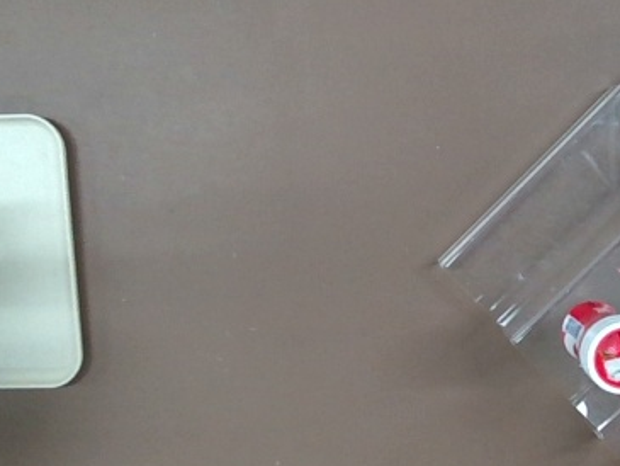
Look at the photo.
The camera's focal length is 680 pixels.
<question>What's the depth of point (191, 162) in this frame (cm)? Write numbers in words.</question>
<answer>sixty-three centimetres</answer>
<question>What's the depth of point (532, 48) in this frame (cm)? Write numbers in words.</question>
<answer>fifty-eight centimetres</answer>
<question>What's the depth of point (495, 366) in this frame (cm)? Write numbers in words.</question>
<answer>sixty-one centimetres</answer>
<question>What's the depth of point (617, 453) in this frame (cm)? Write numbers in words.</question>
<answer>fifty-nine centimetres</answer>
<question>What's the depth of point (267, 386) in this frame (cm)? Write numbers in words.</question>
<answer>sixty-four centimetres</answer>
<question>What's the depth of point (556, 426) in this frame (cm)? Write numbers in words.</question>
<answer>sixty-one centimetres</answer>
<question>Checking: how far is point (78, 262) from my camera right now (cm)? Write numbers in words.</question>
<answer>sixty-six centimetres</answer>
